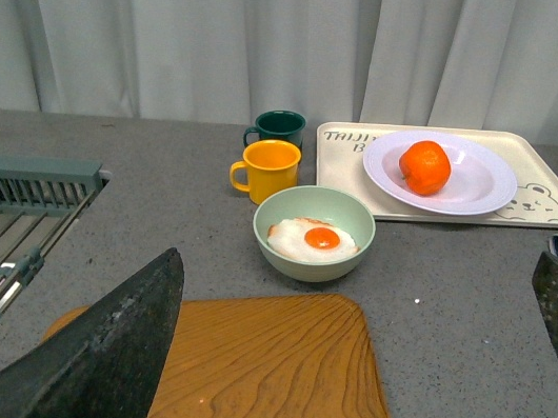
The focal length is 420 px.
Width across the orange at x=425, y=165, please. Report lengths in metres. 0.066
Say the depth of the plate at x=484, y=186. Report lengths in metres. 0.629
